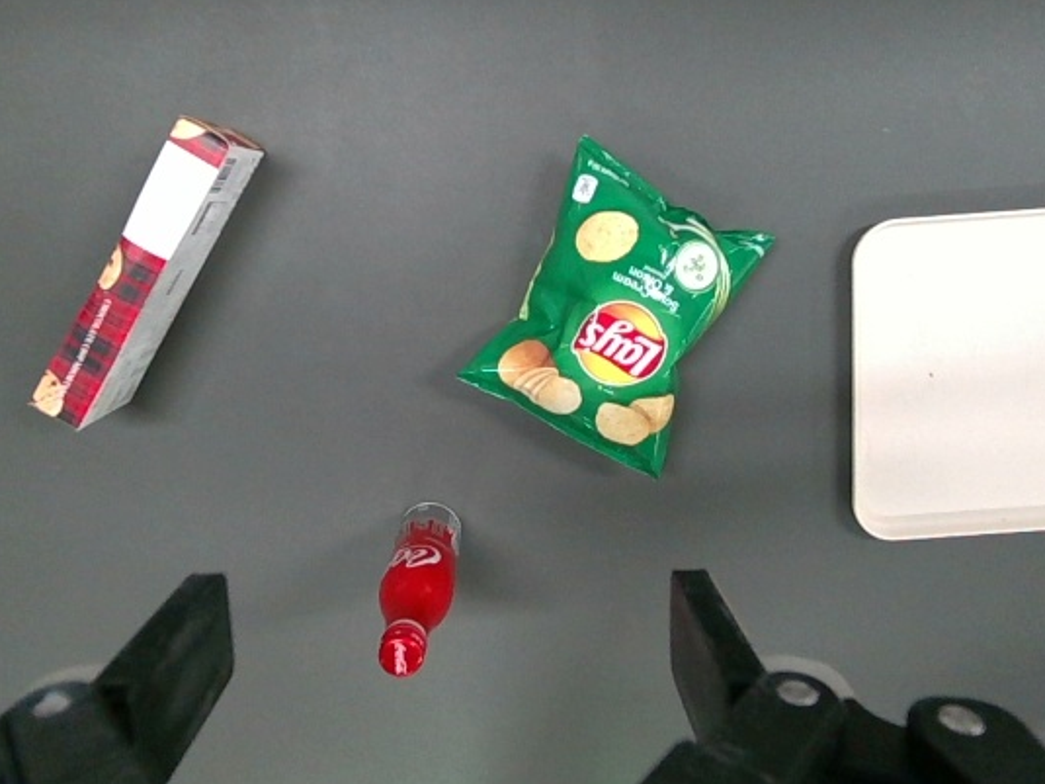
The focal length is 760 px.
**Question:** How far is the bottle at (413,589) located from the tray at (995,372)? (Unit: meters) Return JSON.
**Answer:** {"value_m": 0.477}

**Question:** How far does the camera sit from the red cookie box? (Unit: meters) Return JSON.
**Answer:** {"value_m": 0.510}

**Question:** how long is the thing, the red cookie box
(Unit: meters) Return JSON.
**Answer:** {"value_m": 0.229}

